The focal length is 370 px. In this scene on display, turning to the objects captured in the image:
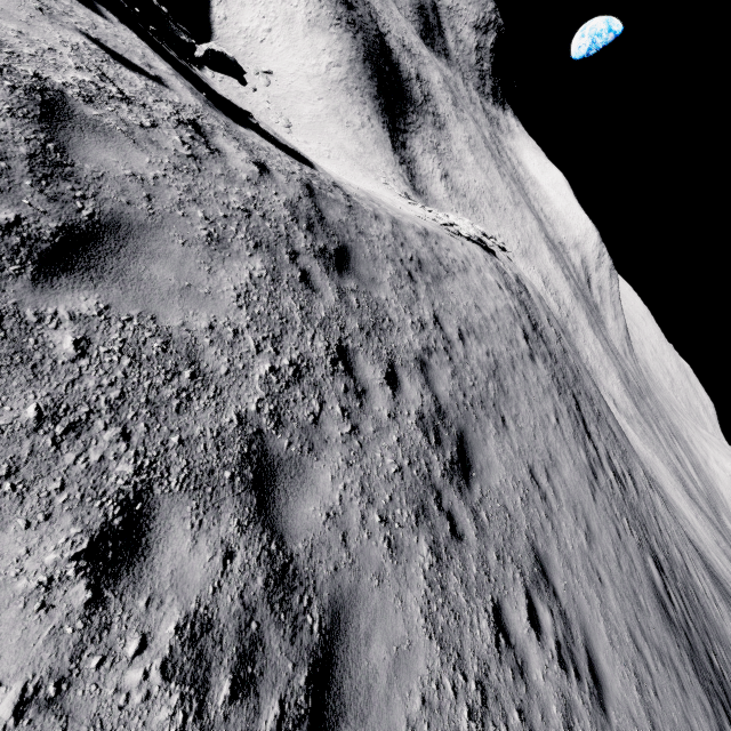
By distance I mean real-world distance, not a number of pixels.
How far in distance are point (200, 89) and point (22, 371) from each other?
7.90m

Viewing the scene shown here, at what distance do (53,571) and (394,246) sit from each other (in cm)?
859

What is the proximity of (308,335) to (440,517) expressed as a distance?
305 centimetres

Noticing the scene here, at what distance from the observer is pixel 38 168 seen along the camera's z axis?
10.3 ft

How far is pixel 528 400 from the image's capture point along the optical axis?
1105 centimetres

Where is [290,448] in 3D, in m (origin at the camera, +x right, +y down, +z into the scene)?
(-0.76, 0.84, 3.70)

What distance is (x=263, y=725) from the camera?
8.02 feet

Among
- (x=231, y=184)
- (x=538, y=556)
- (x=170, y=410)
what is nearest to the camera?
(x=170, y=410)

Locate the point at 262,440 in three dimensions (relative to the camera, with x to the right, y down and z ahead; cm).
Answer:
(-99, 72, 350)

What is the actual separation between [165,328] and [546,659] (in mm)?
6639

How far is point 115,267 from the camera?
3248 mm

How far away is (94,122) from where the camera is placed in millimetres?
3850

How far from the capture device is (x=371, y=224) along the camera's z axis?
878cm

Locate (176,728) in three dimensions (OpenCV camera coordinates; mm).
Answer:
(-1105, 2120, 2137)

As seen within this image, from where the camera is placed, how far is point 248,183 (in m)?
5.48

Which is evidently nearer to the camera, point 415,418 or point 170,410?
point 170,410

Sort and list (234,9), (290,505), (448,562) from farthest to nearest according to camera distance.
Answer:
(234,9) → (448,562) → (290,505)

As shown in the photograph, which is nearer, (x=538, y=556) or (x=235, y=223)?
(x=235, y=223)

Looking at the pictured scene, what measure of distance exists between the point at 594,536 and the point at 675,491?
72.8 m

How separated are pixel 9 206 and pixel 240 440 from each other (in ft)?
8.40

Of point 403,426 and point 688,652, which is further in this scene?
point 688,652

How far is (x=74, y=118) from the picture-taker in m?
3.69

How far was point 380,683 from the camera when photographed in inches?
126
